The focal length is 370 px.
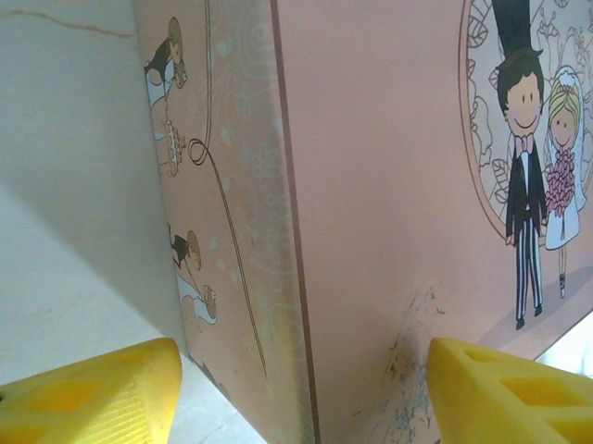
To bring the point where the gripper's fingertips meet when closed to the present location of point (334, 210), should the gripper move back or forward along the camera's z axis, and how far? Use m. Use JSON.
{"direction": "back", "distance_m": 0.023}

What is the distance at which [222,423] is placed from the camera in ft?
0.522

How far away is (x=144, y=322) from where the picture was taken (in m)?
0.137

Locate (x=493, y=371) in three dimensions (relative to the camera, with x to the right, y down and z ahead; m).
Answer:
(0.039, 0.030, 0.071)

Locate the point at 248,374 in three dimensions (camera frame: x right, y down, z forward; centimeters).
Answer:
(-1.2, 3.9, 9.2)

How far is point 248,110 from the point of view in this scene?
68mm

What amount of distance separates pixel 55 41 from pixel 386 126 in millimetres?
110

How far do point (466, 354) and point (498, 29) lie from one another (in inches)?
3.63

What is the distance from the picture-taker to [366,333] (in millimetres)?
78

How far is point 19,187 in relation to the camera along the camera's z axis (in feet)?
0.369

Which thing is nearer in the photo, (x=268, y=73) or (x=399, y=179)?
(x=268, y=73)

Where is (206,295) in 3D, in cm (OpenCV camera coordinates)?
(-2.7, 2.2, 10.8)

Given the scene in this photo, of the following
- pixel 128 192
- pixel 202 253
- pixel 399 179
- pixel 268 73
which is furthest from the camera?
pixel 128 192

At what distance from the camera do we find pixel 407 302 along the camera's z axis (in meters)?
0.086

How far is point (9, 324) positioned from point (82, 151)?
0.195 ft

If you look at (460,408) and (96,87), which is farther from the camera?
(96,87)

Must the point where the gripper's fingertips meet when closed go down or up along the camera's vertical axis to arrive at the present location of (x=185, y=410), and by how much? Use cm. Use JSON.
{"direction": "down", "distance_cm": 4.3}

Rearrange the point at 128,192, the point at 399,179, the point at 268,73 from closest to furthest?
the point at 268,73 < the point at 399,179 < the point at 128,192

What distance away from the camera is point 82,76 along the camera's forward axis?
0.120 metres

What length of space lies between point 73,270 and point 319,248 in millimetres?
97

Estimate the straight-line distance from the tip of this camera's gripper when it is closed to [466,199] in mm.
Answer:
61

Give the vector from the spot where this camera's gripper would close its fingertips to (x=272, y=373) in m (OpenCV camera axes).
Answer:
(-0.007, -0.001, -0.014)

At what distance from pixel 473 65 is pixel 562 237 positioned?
94mm

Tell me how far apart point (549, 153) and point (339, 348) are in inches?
4.63

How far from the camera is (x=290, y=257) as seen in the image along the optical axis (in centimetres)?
6.6

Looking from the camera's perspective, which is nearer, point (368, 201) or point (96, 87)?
point (368, 201)

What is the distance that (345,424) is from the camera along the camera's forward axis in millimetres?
76
